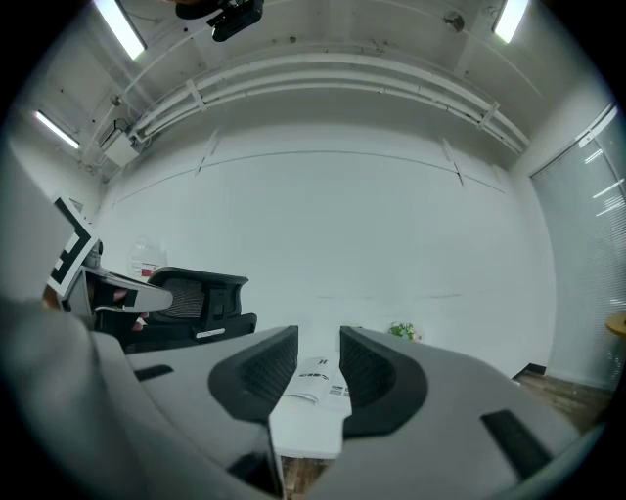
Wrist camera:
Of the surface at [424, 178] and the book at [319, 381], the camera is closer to the book at [319, 381].
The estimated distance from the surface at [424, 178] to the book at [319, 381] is 1498mm.
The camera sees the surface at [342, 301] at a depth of 811mm.
